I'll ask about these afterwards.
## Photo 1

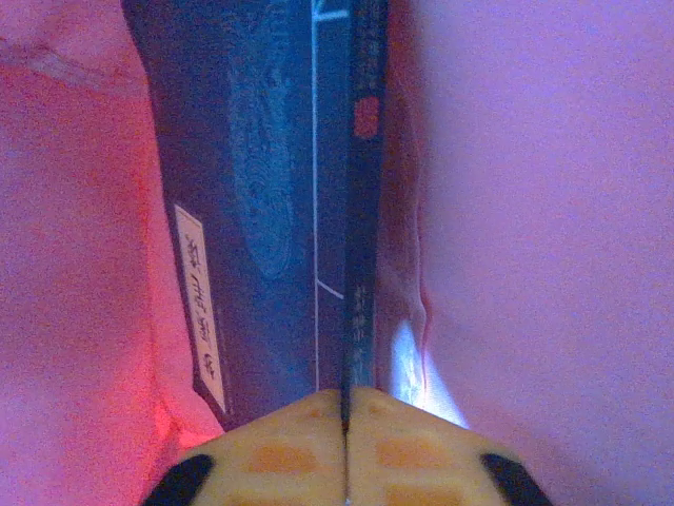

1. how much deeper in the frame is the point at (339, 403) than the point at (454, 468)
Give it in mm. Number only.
22
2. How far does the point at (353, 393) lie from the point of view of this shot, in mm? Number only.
84
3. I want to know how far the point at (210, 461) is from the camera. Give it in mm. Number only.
61
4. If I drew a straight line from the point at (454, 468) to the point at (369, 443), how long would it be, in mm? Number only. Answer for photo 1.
14
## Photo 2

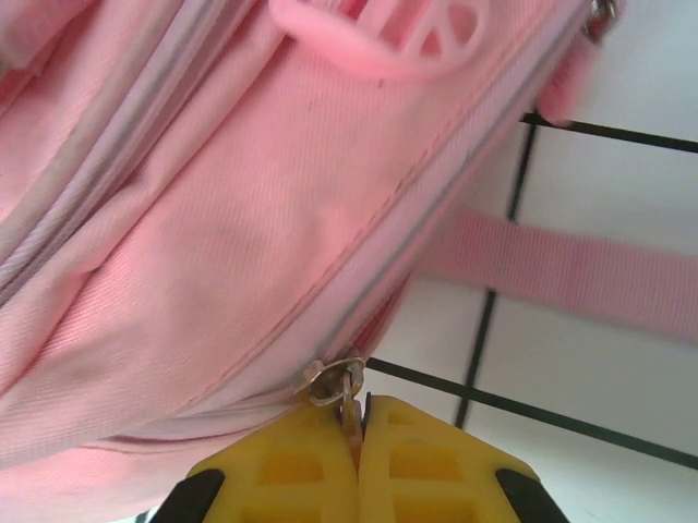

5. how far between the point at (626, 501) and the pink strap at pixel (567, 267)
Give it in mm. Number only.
74
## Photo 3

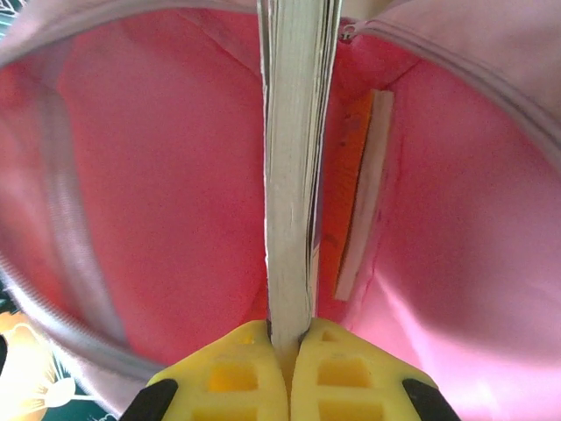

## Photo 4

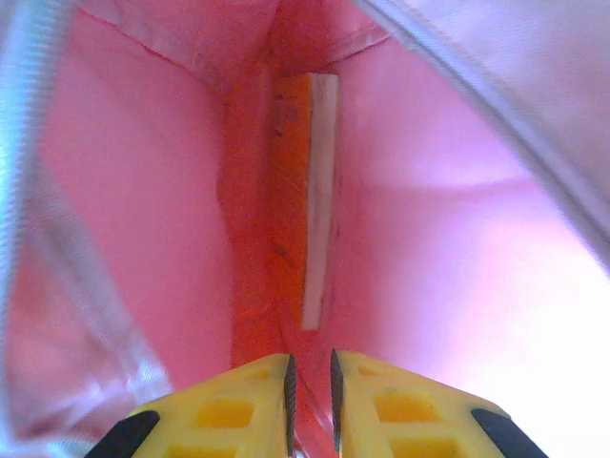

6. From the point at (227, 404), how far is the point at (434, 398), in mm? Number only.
38
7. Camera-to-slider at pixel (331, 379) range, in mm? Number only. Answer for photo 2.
81
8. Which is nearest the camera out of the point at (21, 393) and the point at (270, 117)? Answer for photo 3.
point at (270, 117)
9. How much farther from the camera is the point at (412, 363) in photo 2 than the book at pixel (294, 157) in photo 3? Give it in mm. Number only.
78
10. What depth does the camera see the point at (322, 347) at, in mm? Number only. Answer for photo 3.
73
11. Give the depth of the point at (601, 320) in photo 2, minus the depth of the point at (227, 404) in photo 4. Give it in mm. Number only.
71
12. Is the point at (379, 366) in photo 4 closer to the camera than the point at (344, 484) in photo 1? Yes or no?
no
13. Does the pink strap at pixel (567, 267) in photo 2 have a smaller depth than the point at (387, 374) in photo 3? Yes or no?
no
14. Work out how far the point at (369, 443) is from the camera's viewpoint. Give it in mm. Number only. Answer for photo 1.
66
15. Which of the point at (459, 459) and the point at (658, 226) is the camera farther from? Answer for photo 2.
point at (658, 226)
